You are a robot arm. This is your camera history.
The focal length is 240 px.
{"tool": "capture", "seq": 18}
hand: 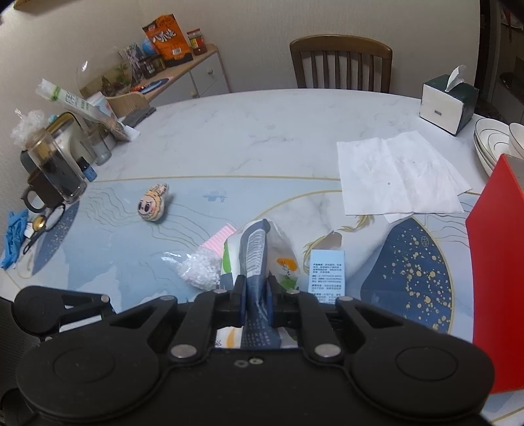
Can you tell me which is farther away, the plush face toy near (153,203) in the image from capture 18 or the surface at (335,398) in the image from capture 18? the plush face toy near (153,203) in the image from capture 18
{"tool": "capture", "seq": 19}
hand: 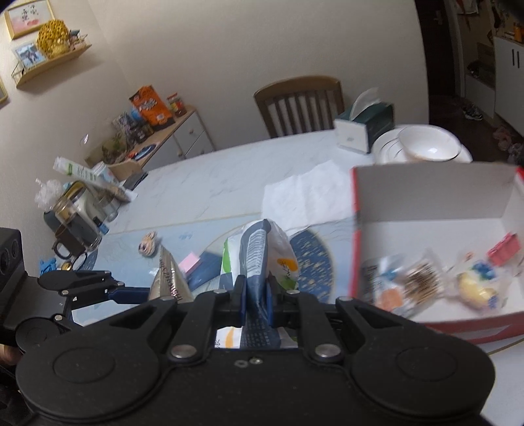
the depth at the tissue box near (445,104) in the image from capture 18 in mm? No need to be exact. 294 mm
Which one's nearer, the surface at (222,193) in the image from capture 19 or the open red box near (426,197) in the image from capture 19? the open red box near (426,197) in the image from capture 19
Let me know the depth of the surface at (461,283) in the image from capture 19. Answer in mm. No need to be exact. 212 mm
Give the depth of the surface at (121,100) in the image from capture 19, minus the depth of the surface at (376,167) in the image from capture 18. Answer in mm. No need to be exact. 839 mm
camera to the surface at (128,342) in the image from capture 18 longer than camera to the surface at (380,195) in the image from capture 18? no
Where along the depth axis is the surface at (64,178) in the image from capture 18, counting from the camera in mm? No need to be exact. 405 mm
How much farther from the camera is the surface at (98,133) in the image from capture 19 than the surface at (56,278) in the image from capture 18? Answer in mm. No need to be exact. 671 mm
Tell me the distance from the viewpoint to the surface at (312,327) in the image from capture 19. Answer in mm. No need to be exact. 70 mm
